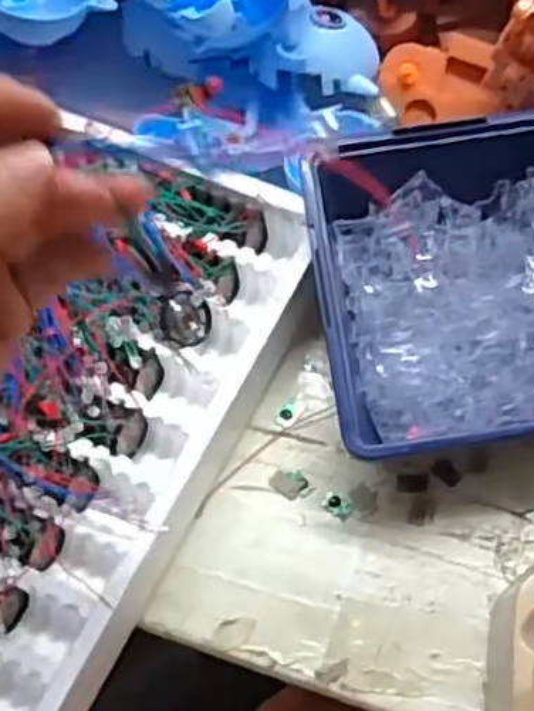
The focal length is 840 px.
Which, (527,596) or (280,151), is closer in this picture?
(527,596)

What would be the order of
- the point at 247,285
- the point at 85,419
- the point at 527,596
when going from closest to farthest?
the point at 527,596, the point at 85,419, the point at 247,285

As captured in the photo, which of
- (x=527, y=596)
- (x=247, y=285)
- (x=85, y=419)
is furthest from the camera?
(x=247, y=285)

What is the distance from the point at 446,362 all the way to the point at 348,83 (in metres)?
0.177

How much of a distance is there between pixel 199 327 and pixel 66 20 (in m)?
0.195

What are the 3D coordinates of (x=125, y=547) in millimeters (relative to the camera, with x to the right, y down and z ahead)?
(-65, 90, 392)

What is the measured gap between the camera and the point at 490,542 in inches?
16.02

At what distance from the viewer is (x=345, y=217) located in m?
0.452

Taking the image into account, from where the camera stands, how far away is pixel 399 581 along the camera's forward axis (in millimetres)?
404

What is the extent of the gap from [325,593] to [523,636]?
4.08 inches

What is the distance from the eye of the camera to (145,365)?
45.5cm

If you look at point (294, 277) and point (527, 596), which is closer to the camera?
point (527, 596)

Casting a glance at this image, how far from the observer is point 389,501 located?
42.4cm

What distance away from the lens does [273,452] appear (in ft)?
1.470

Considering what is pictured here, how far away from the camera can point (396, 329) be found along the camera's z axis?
44.4 cm

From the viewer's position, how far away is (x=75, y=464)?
42.5 cm

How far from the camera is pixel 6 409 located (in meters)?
0.423

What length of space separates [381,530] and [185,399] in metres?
0.127

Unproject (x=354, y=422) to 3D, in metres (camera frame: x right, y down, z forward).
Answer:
(0.041, 0.032, 0.390)

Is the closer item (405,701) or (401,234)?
(405,701)

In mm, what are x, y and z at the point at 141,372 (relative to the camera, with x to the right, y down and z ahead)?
(-65, 11, 455)

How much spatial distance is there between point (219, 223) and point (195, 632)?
0.725ft
